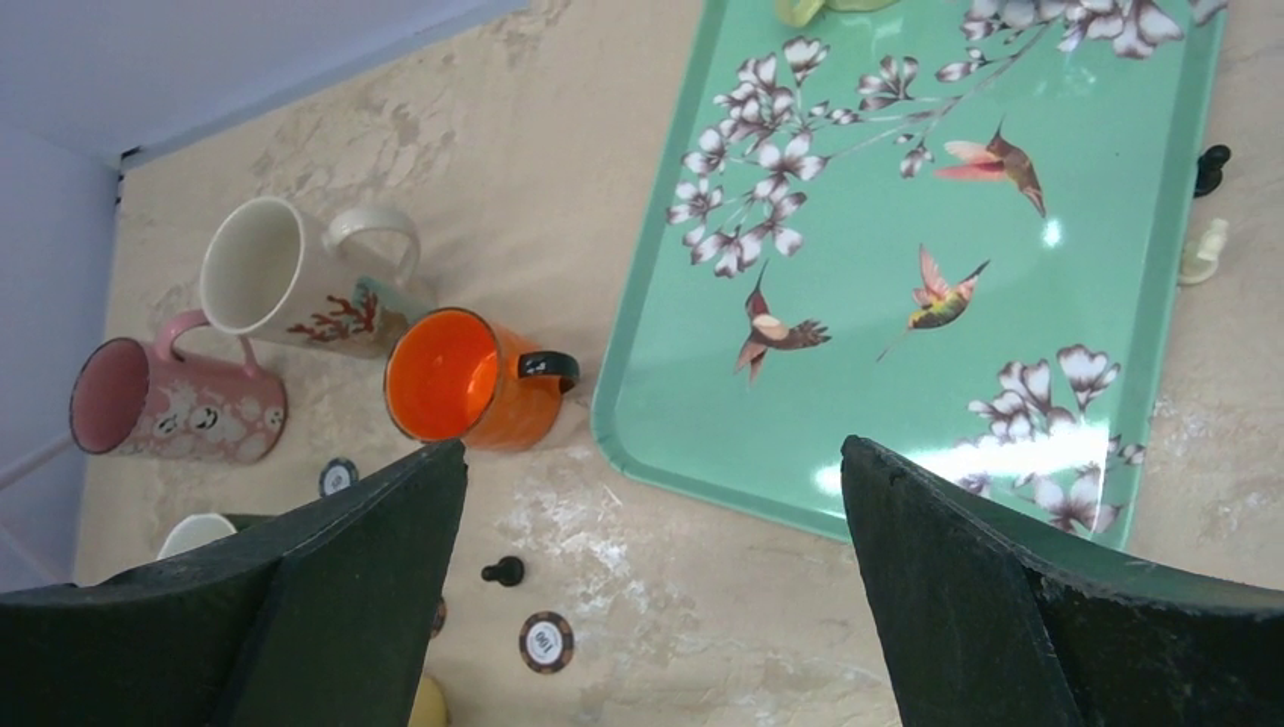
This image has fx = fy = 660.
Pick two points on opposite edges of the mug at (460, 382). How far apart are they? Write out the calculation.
True size ≈ 11.4 cm
Edges: (393, 352), (552, 424)
Size in pixels = √((552 − 393)² + (424 − 352)²) = 175 px
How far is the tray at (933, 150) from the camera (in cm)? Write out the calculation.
True size ≈ 30.9 cm
Edges: (651, 202), (1174, 296)
Size in pixels = √((1174 − 651)² + (296 − 202)²) = 531 px
Distance from the camera = focal length × true size / size in pixels = 660 × 30.9 / 531 = 38.4 cm
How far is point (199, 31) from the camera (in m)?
0.607
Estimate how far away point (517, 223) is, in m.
0.518
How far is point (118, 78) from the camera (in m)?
0.654
